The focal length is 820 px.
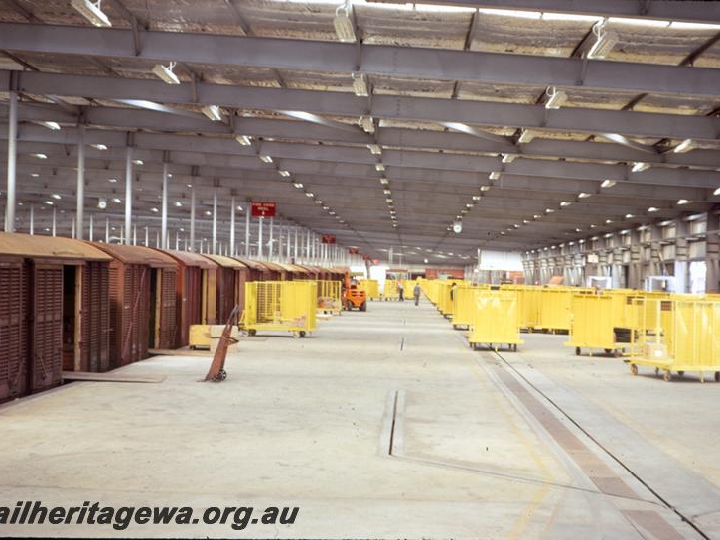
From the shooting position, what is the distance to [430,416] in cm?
1224

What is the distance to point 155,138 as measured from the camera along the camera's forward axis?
26201 millimetres

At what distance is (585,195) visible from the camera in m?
33.3

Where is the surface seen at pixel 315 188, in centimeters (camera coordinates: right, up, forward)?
(-197, 361, 3608)

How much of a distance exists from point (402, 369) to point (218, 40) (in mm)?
8260

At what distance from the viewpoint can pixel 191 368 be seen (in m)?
17.7

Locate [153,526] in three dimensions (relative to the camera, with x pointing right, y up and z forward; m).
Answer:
(-1.59, -1.98, 6.32)

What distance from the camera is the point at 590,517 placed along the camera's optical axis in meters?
6.88

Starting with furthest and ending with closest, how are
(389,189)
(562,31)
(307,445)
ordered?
1. (389,189)
2. (562,31)
3. (307,445)

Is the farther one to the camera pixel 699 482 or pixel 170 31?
pixel 170 31

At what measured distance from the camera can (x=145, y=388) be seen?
14.4 metres

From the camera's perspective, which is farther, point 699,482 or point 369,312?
point 369,312

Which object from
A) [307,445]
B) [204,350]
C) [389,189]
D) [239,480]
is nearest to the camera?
[239,480]

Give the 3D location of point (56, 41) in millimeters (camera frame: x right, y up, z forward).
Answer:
(-5491, 4136, 14840)

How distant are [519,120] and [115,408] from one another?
11.5m

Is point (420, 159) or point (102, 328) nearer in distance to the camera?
point (102, 328)

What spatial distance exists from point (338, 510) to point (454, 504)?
106 cm

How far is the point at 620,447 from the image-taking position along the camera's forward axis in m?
10.3

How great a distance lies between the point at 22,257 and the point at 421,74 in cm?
755

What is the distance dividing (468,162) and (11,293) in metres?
17.2

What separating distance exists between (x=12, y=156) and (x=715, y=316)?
15.6m

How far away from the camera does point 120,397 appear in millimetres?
13317

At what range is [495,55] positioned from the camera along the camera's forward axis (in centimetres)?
1499
